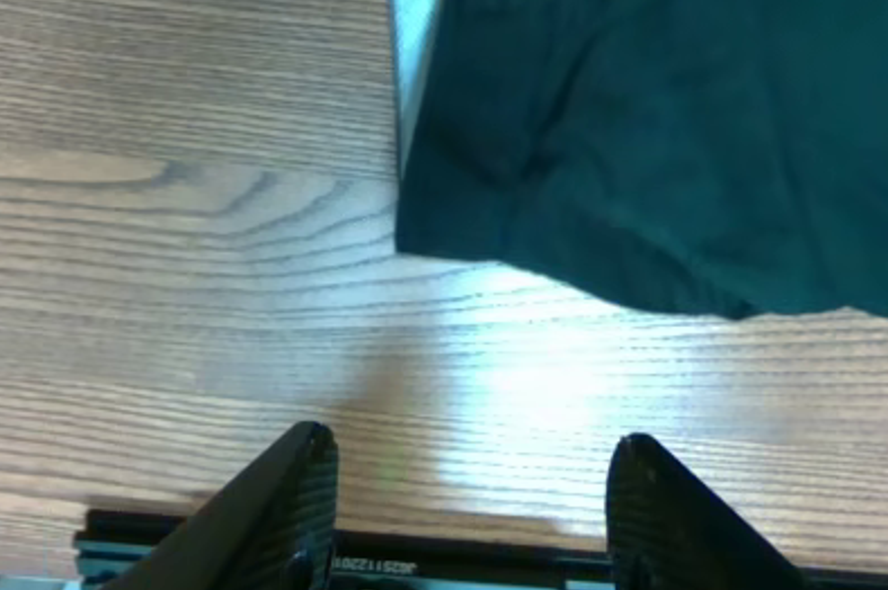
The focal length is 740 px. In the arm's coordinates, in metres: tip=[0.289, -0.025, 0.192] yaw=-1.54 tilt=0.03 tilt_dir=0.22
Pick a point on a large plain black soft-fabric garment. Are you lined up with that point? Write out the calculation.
Large plain black soft-fabric garment: at (814, 84)
Where the gripper would land: (479, 72)
Gap right in the image ≈ 0.129 m
Gap up in the image ≈ -0.003 m
Image right, in the arm's axes = (cos(yaw), sin(yaw)) = (cos(-1.54), sin(-1.54)) = (0.031, -1.000)
Image up, in the arm's axes = (-sin(yaw), cos(yaw)) = (1.000, 0.031)
Move = gap right × image right + gap up × image up = 0.129 × (0.031, -1.000) + (-0.003) × (1.000, 0.031) = (0.001, -0.129) m
Target = tip + move = (0.289, -0.025) + (0.001, -0.129) = (0.290, -0.154) m
Distance to move = √(0.001² + (-0.129)²) = 0.129 m
Lined up (within 0.02 m)? 0.129 ≥ 0.02, so no
